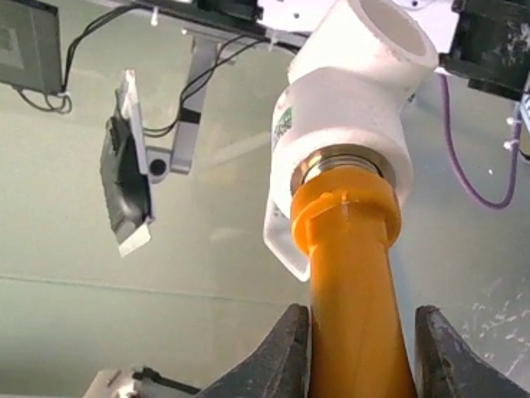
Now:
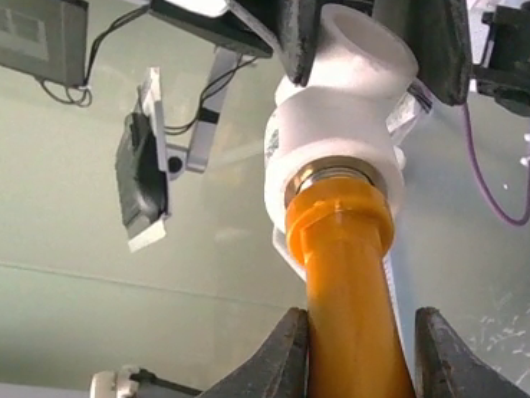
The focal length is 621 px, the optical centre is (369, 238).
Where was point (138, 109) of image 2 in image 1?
[117, 113]
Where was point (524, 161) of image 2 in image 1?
[508, 145]
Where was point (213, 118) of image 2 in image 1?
[194, 118]
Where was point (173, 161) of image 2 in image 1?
[156, 164]
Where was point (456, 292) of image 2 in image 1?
[446, 281]
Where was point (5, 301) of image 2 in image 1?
[1, 312]
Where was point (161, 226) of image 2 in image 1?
[146, 230]
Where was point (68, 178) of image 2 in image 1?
[56, 186]
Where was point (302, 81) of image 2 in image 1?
moved
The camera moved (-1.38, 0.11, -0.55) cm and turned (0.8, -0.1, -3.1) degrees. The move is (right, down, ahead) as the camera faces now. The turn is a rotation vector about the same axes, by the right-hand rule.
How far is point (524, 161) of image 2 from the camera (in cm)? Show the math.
Match in image 1: (508, 145)
Lens distortion: small
With the camera's turn undone = (508, 145) rotated by (-0.8, 0.1, 3.1) degrees = (513, 161)
Disparity in x = 513 - 524 = -11 px
Pixels from centre = 513 - 369 = 144 px
Depth = (focal length · move right - pixels from centre · move ahead) / disparity = (621 · (-1.38) - 144 · (-0.55)) / (-11) = (-856.98 - (-79.2)) / (-11) = -777.78 / (-11) = 70.7 cm
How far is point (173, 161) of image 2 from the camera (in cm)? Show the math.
Match in image 1: (156, 164)
Lens distortion: small
With the camera's turn undone = (156, 164) rotated by (-0.8, 0.1, 3.1) degrees = (162, 161)
Disparity in x = 162 - 173 = -11 px
Pixels from centre = 162 - 369 = -207 px
Depth = (focal length · move right - pixels from centre · move ahead) / disparity = (621 · (-1.38) - (-207) · (-0.55)) / (-11) = (-856.98 - 113.85) / (-11) = -970.83 / (-11) = 88.3 cm
